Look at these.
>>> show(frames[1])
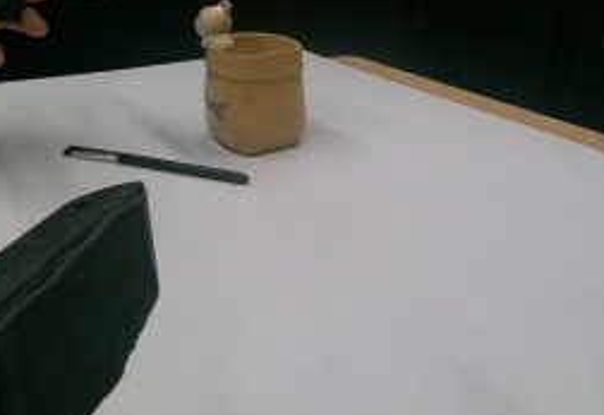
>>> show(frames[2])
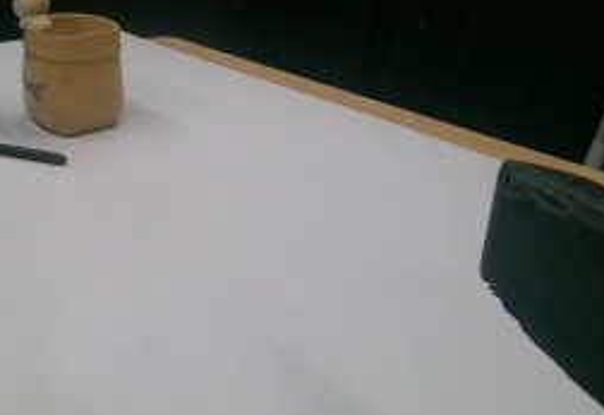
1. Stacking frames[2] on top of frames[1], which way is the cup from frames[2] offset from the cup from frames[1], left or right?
Left
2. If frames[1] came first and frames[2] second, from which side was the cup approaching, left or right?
Right
